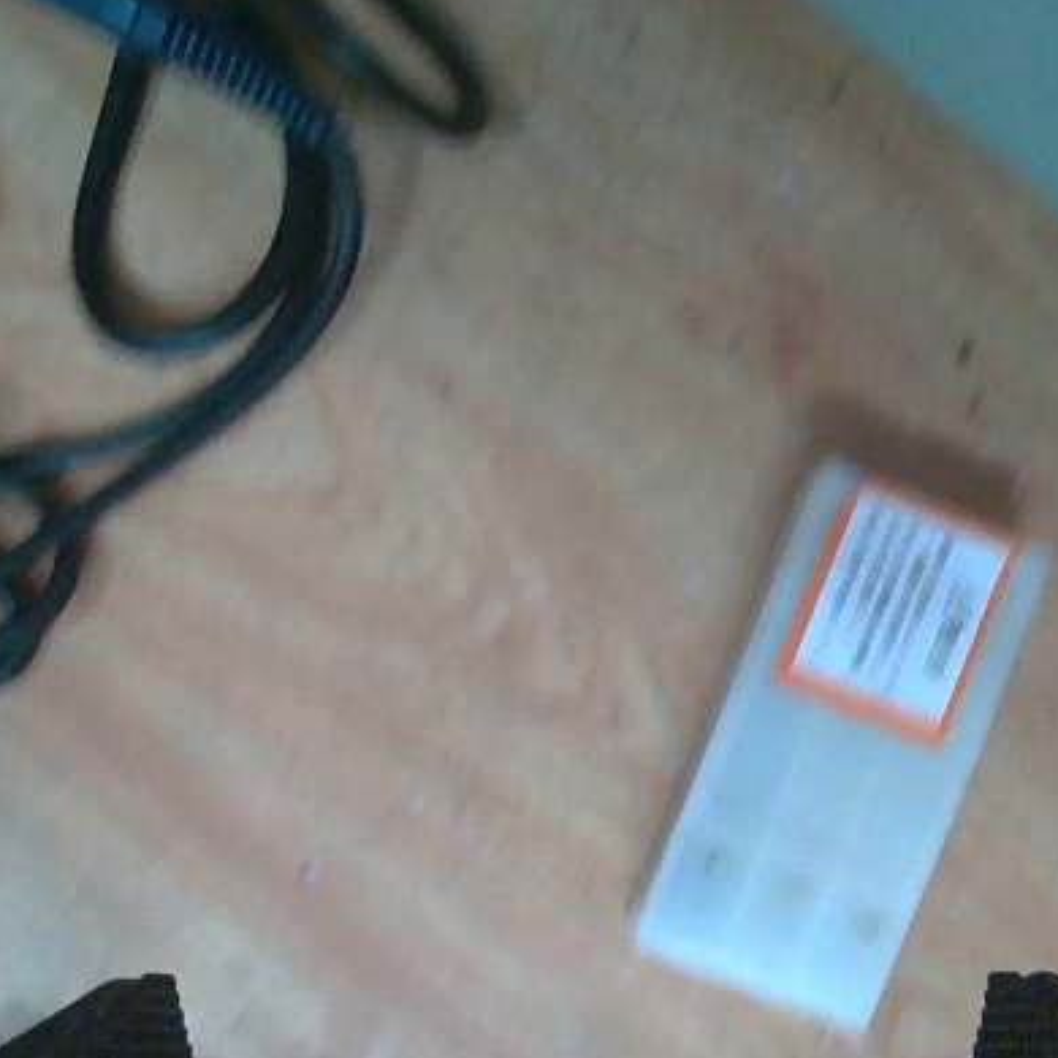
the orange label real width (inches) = 1.3
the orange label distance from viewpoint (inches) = 7.7
